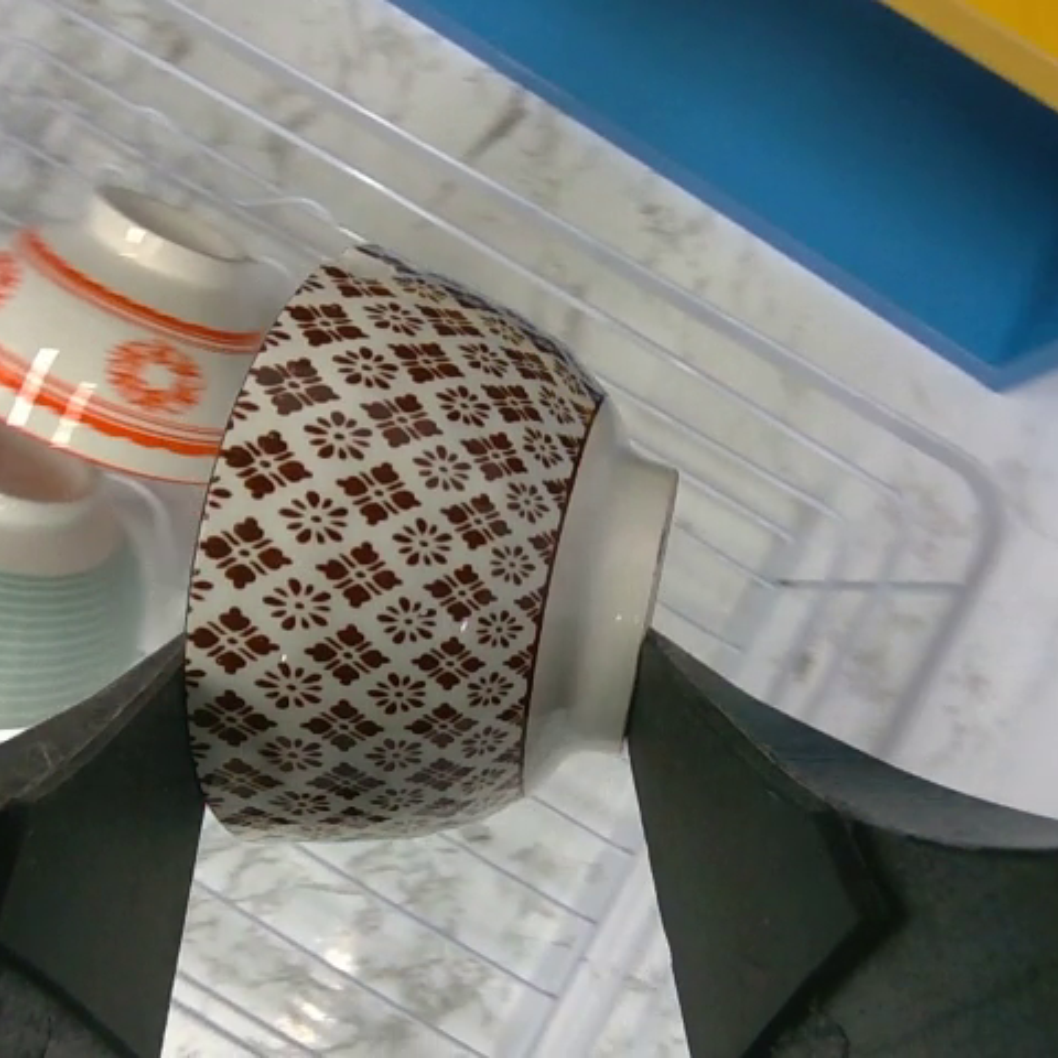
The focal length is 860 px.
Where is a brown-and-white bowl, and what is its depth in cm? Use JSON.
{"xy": [393, 552], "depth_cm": 12.0}
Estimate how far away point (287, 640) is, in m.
0.12
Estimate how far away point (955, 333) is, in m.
0.36
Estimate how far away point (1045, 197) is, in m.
0.36
